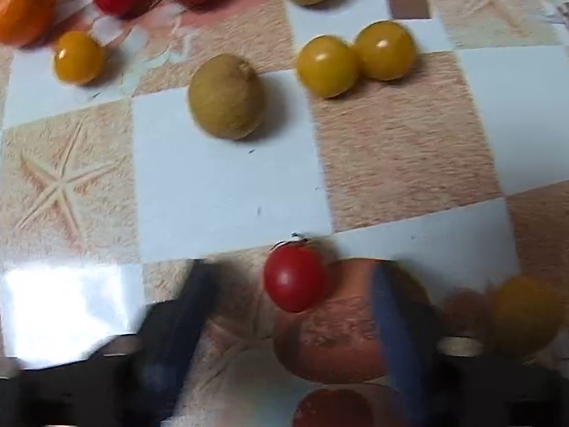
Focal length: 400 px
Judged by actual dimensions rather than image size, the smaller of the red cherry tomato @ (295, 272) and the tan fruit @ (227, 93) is the red cherry tomato.
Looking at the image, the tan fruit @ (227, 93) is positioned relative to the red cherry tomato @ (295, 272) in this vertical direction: up.
